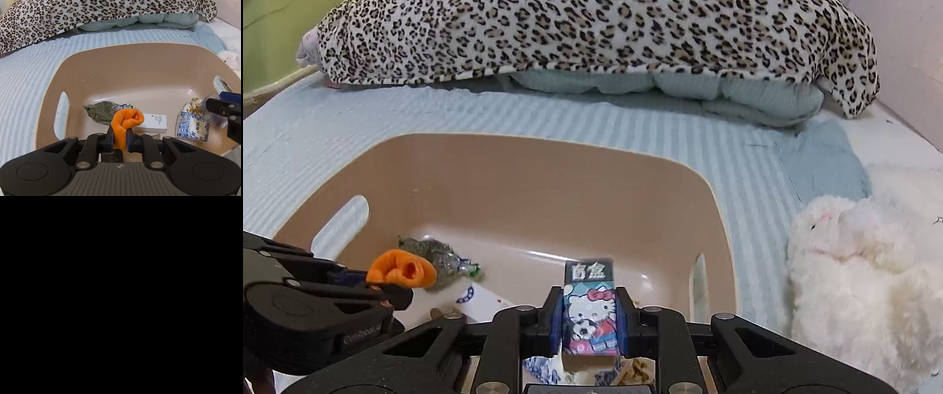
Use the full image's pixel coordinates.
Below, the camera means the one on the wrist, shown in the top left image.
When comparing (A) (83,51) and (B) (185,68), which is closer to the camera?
(A) (83,51)

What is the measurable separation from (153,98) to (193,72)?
0.11 m

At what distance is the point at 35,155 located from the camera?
5.8 cm

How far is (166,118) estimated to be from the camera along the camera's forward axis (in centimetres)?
23.0

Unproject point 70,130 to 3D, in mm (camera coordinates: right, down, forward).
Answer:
(-78, 51, 181)

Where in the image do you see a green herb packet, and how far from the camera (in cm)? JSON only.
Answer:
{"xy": [103, 110], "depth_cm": 22.8}

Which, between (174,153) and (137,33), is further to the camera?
(137,33)

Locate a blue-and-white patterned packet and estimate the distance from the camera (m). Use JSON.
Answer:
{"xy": [192, 125], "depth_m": 0.190}

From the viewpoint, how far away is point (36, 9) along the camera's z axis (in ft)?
1.26

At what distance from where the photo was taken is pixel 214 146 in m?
0.17

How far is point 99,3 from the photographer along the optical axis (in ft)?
1.38

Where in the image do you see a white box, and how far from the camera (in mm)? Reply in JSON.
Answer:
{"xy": [152, 125], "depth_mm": 212}

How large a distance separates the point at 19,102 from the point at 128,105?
29.2 centimetres

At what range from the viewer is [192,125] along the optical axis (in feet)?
0.62

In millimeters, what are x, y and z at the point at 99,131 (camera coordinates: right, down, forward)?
(-38, 61, 220)

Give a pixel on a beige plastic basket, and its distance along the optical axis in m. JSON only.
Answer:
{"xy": [113, 62], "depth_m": 0.222}

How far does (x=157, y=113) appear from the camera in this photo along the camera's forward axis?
0.24 m

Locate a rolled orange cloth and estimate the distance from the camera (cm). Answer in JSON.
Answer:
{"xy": [127, 119], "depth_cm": 14.3}

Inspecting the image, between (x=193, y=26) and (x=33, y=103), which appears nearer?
(x=33, y=103)

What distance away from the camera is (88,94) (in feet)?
0.83

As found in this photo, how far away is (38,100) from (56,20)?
1.340 feet

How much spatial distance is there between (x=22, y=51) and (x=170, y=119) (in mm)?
699
